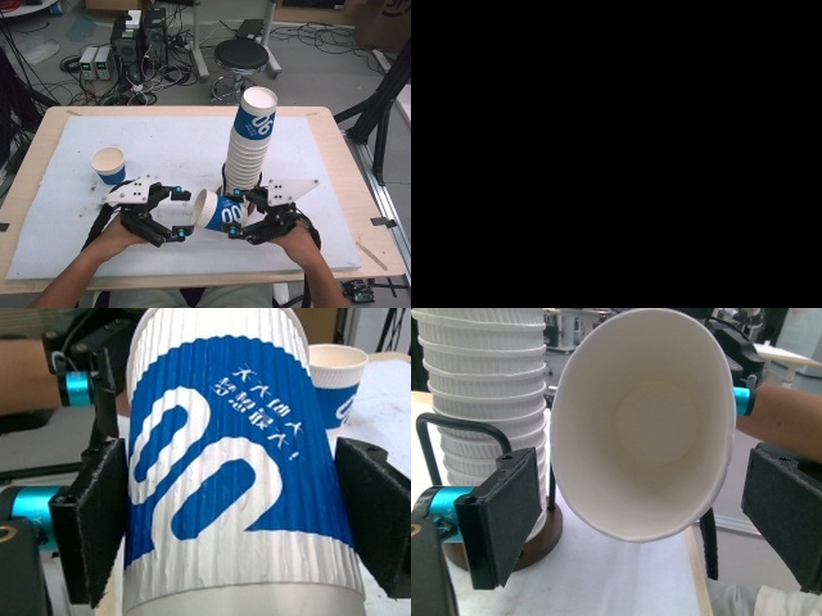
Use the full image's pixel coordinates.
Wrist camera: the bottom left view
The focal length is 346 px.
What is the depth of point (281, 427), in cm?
7.8
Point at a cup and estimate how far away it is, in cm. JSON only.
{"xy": [338, 378], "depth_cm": 35.3}
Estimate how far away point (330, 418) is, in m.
0.39
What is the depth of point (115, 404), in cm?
14.8
